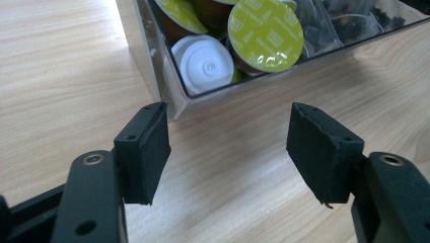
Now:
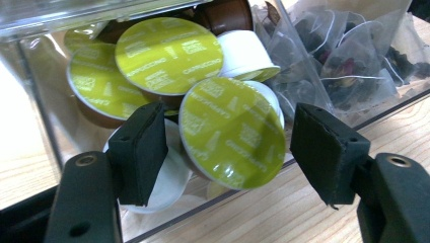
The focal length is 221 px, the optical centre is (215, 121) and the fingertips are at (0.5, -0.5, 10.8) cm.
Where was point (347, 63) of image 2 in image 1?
[344, 7]
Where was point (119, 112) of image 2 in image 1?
[185, 24]
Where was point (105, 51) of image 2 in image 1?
out of view
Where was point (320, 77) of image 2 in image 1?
[329, 17]
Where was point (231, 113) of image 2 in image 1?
[264, 21]
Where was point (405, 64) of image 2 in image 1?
[385, 18]
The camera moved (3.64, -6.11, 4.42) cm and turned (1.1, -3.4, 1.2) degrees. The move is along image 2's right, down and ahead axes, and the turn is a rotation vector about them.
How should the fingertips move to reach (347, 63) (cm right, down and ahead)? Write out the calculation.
In image 1: (344, 7)
Lens distortion: small
Corrected for the turn = (344, 7) rotated by (-1.1, 3.4, -1.2) degrees = (358, 5)
Shift in y = 5 - 63 = -58 px
Pixels from centre = 5 - 121 = -116 px
Depth = (focal length · move down - pixels from centre · move ahead) / shift = (221 · (-6.11) - (-116) · 4.42) / (-58) = (-1350.31 - (-512.72)) / (-58) = -837.59 / (-58) = 14.4 cm
Right of the camera ≈ 8.7 cm
Down from the camera ≈ -3.9 cm
Offset = (right, down, depth) - fingertips = (8.7, -3.9, 14.4) - (0.5, -0.5, 10.8) = (8.2, -3.4, 3.6) cm
Between the fingers? no
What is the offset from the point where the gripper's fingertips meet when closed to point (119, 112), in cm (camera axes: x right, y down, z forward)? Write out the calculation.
In image 1: (185, 24)
Lens distortion: small
Corrected for the turn = (185, 24) rotated by (-1.1, 3.4, -1.2) degrees = (197, 30)
Shift in y = 30 - 112 = -82 px
Pixels from centre = 30 - 121 = -91 px
Depth = (focal length · move down - pixels from centre · move ahead) / shift = (221 · (-6.11) - (-91) · 4.42) / (-82) = (-1350.31 - (-402.22)) / (-82) = -948.09 / (-82) = 11.6 cm
Right of the camera = (x - centre x) · depth / focal length = (119 - 215) · 11.6 / 221 = -5.0 cm
Down from the camera = (y - centre y) · depth / focal length = (112 - 121) · 11.6 / 221 = -0.5 cm
Offset = (right, down, depth) - fingertips = (-5.0, -0.5, 11.6) - (0.5, -0.5, 10.8) = (-5.5, 0.0, 0.8) cm
Between the fingers? no
